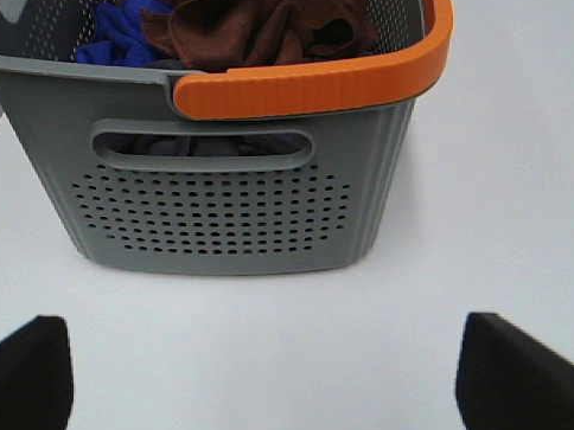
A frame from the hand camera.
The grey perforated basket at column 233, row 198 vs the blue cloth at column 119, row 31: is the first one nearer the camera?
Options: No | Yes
Yes
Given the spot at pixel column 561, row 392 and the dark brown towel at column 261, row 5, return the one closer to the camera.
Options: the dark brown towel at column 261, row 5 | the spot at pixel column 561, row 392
the spot at pixel column 561, row 392
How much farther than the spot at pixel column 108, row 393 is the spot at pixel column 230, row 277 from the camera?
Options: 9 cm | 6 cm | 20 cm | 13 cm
6 cm
